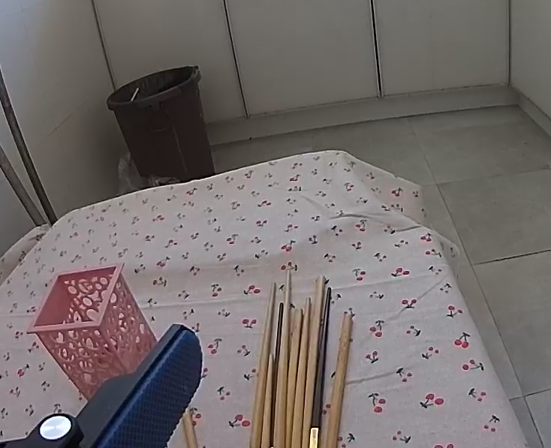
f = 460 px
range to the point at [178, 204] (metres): 0.648
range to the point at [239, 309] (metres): 0.457
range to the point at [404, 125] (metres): 1.321
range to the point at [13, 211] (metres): 0.851
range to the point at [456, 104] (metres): 1.300
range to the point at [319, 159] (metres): 0.664
